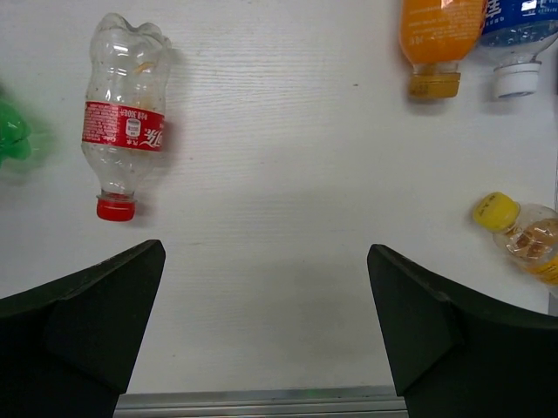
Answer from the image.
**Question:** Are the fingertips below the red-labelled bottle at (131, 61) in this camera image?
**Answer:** Yes.

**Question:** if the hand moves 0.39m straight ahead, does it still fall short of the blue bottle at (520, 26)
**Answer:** No.

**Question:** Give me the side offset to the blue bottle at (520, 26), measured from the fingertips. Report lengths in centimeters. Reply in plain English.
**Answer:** Seen from the wrist camera, the blue bottle at (520, 26) is offset from the fingertips by 18.9cm right.

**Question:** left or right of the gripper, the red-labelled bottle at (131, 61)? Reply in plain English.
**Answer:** The red-labelled bottle at (131, 61) is positioned to the gripper's left.

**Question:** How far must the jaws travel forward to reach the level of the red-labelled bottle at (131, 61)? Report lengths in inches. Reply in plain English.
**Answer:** The axial distance from the jaws to the red-labelled bottle at (131, 61) is 6.9in.

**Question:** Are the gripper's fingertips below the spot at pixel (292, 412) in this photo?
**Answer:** No.

